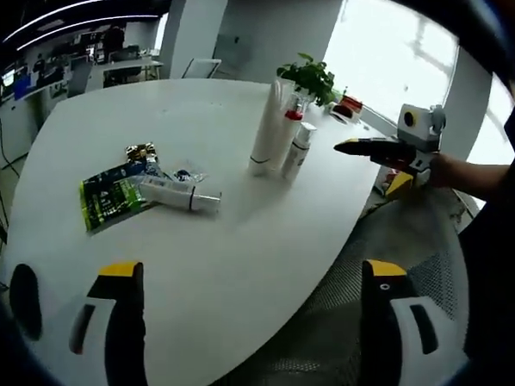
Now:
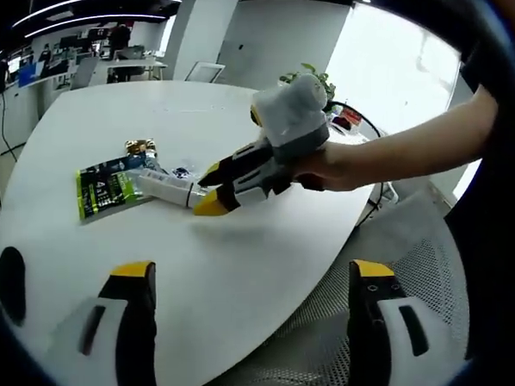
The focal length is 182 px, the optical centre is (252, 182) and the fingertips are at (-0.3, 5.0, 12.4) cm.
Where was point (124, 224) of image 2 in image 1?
[130, 232]
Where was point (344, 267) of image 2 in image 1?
[353, 256]
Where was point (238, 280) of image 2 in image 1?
[245, 278]
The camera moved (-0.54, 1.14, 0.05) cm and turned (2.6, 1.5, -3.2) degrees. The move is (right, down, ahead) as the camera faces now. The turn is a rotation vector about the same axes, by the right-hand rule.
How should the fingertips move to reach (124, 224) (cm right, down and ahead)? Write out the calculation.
Same point in image 1: (130, 232)
Lens distortion: large, but it mostly cancels out here
Corrected for the turn = (130, 232) rotated by (-2.6, -1.5, 3.2) degrees = (118, 235)
Shift in y = 235 - 224 = 11 px
Pixels from centre = 235 - 182 = 53 px
Depth = (focal length * move down - pixels from centre * move ahead) / shift = (182 * 1.14 - 53 * 0.05) / 11 = (207.48 - 2.65) / 11 = 204.83 / 11 = 18.6 cm
Right of the camera: about -16.4 cm
Down from the camera: about 5.4 cm
From the fingertips = (right, down, depth) - fingertips = (-16.4, 5.4, 18.6) - (-0.3, 5.0, 12.4) = (-16.1, 0.4, 6.2) cm
Would the fingertips close on that exact spot? no
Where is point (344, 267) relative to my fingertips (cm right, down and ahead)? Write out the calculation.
Same point in image 1: (353, 256)
Lens distortion: too large to triangulate
Depth by eye: about 24.9 cm
Right of the camera: about 15.2 cm
Down from the camera: about 14.1 cm
From the fingertips = (right, down, depth) - fingertips = (15.2, 14.1, 24.9) - (-0.3, 5.0, 12.4) = (15.5, 9.1, 12.5) cm
Would the fingertips close on that exact spot? no
